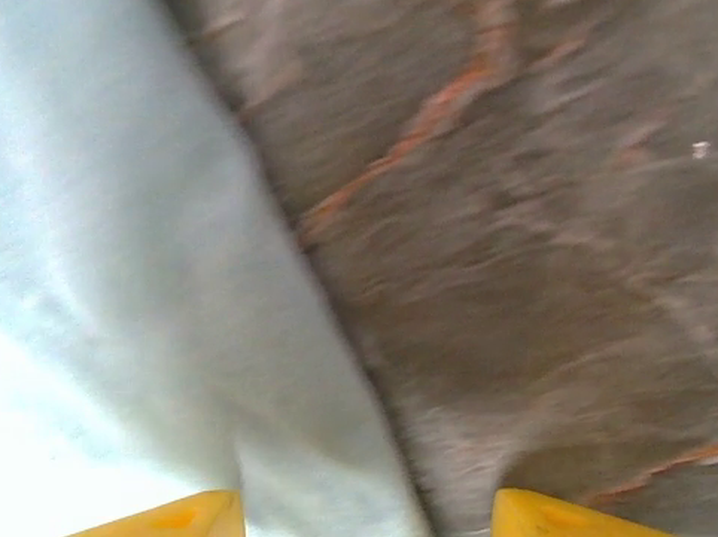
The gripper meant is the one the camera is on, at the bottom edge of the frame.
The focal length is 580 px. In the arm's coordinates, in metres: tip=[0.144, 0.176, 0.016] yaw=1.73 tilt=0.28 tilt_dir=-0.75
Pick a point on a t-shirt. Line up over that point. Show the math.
T-shirt: pixel (61, 243)
Where the gripper would land: (371, 500)
Offset right in the image ≈ -0.043 m
Offset up in the image ≈ 0.043 m
Image right, in the arm's axes = (cos(yaw), sin(yaw)) = (cos(1.73), sin(1.73)) = (-0.159, 0.987)
Image up, in the arm's axes = (-sin(yaw), cos(yaw)) = (-0.987, -0.159)
Move = offset right * image right + offset up * image up = -0.043 * (-0.159, 0.987) + 0.043 * (-0.987, -0.159) = (-0.036, -0.049) m
Target = tip + move = (0.144, 0.176) + (-0.036, -0.049) = (0.108, 0.127) m
Distance to move = sqrt((-0.036)^2 + (-0.049)^2) = 0.061 m
Lined up before the move (within 0.02 m)? 0.061 >= 0.02, so no
